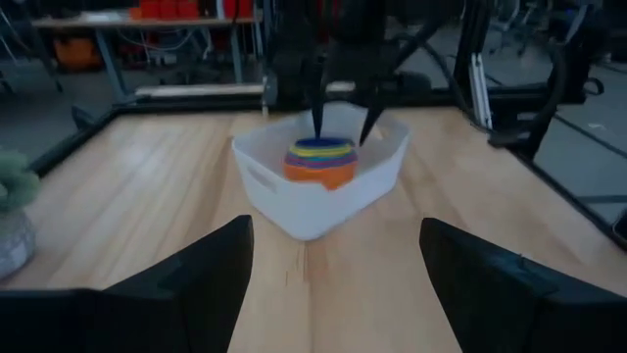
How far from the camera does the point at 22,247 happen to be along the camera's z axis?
0.31m

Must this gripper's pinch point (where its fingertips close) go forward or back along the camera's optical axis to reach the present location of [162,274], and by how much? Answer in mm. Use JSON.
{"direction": "back", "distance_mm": 45}

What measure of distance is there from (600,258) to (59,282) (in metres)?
0.55

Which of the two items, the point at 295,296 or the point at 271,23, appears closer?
the point at 295,296

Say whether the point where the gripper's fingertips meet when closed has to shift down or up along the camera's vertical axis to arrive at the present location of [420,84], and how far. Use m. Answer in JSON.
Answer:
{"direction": "up", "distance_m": 0.123}

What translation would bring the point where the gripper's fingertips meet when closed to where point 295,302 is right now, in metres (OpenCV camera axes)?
(-0.029, 0.093, 0.178)

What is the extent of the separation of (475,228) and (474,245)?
32.1 centimetres

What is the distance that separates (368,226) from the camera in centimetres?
37.3

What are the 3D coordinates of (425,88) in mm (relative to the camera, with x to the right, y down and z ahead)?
(121, -100, 348)

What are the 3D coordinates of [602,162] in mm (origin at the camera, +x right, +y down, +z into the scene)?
(2011, -121, 2197)

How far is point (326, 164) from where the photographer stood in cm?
34.2

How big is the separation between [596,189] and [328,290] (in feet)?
7.70

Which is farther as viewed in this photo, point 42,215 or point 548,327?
point 42,215

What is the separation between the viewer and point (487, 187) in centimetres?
43.5

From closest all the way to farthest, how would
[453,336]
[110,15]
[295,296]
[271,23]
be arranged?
[453,336] < [295,296] < [271,23] < [110,15]

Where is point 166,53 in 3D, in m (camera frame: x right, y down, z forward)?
(-1.657, -1.395, 3.484)

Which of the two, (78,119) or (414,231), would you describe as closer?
(414,231)

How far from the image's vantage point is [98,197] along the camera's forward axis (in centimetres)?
42.5

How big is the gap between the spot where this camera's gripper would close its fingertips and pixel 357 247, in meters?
0.24

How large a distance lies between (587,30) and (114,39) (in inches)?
160.11

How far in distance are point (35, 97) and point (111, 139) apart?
379.8cm

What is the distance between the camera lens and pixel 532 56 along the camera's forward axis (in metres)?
4.18

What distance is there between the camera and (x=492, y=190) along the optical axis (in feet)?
1.41

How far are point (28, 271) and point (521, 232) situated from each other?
0.53 metres

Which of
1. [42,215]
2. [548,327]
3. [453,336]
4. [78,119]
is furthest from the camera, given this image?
[78,119]

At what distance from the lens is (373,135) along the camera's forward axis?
18.21 inches

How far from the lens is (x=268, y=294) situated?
0.968 ft
